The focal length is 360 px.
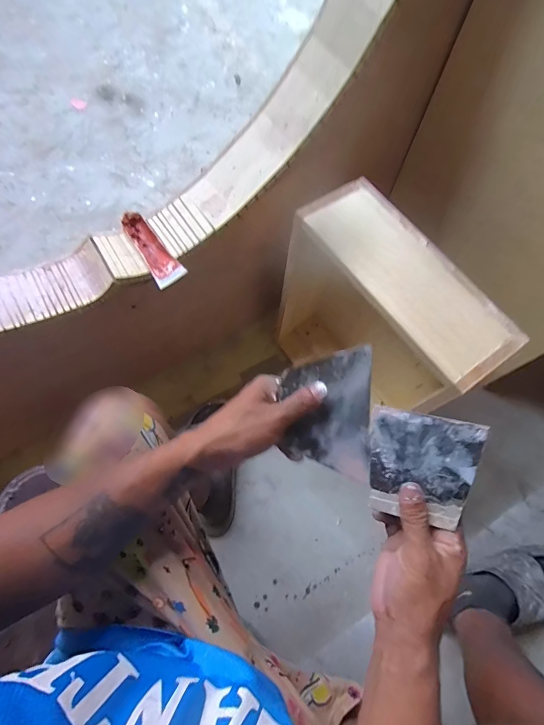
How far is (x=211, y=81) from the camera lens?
1382 mm

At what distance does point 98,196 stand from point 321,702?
1.35 meters

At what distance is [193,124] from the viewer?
1294 millimetres

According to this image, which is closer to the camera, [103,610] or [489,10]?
[103,610]

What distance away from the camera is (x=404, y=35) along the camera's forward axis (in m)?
0.52

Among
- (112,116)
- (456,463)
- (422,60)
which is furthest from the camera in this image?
(112,116)

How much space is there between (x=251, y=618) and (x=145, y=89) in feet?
5.63

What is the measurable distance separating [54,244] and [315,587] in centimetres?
117.6

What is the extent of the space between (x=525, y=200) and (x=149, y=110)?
1285 mm

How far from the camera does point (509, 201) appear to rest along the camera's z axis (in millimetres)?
644

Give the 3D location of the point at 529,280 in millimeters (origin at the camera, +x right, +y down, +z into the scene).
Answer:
(466, -149, 658)

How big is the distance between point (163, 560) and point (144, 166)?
1239 mm

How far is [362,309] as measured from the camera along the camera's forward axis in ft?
2.96

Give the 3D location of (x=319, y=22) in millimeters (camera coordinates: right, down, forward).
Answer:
(70, -502, 535)

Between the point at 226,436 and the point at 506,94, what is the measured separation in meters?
0.67

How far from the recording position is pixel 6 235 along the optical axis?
42.50 inches

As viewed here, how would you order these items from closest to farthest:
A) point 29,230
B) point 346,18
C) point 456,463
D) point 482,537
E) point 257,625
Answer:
point 456,463, point 346,18, point 257,625, point 482,537, point 29,230

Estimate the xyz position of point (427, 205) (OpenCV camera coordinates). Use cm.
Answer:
(33.9, -34.3, 79.2)

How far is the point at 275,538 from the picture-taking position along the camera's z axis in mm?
790

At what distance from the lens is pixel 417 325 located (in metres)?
0.50

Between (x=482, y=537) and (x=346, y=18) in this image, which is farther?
(x=482, y=537)

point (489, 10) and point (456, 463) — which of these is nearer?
point (456, 463)

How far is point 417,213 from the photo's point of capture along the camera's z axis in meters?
0.82
